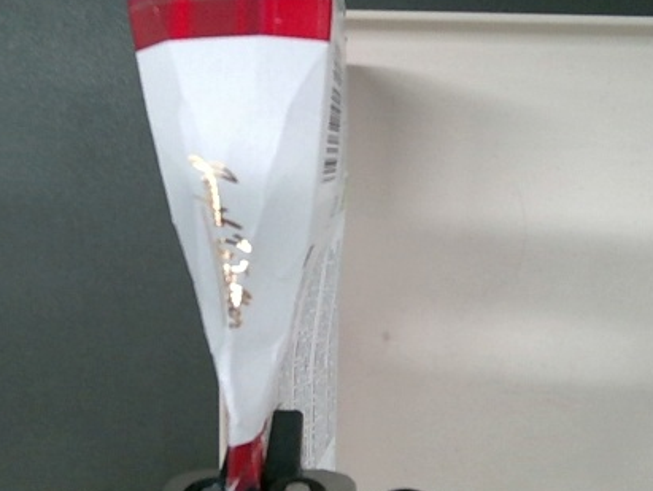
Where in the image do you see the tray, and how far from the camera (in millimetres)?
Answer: (591,299), 258 mm
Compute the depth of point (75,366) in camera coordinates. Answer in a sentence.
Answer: I'd say 267 mm.
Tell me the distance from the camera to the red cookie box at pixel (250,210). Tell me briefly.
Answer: Depth: 125 mm.
